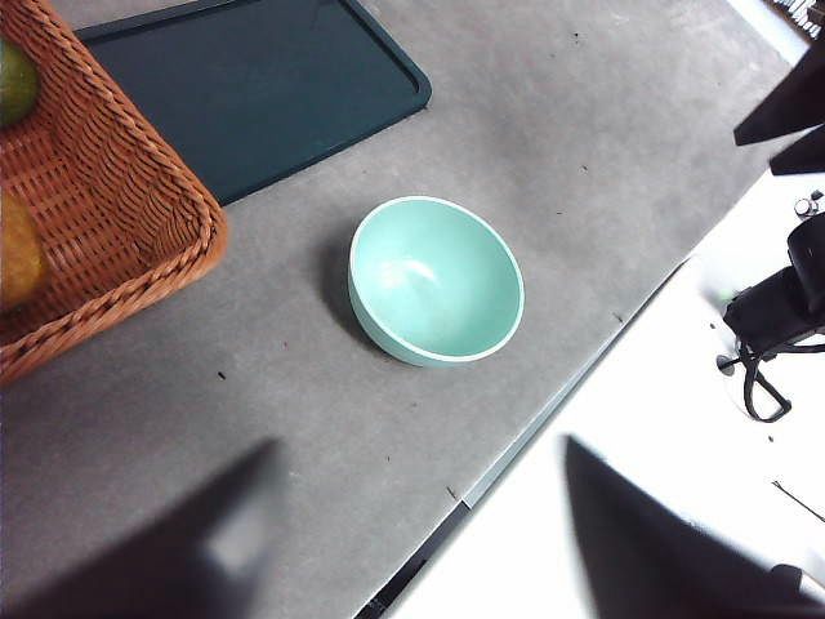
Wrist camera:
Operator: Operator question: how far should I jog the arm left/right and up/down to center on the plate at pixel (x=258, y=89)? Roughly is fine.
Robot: Left 127 mm / up 72 mm.
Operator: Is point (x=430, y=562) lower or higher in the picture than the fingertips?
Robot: Lower.
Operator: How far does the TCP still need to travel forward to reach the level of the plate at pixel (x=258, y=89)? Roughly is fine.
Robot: 376 mm.
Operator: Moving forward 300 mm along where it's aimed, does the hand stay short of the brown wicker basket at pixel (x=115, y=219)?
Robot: No.
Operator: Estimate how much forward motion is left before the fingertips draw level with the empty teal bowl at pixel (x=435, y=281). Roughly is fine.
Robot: 310 mm.
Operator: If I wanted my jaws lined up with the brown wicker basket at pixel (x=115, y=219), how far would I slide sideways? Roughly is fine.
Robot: Left 186 mm.
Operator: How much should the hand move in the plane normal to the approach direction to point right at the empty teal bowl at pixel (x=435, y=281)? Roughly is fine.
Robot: Right 8 mm / down 61 mm.
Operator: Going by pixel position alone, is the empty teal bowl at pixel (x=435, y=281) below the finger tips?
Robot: No.
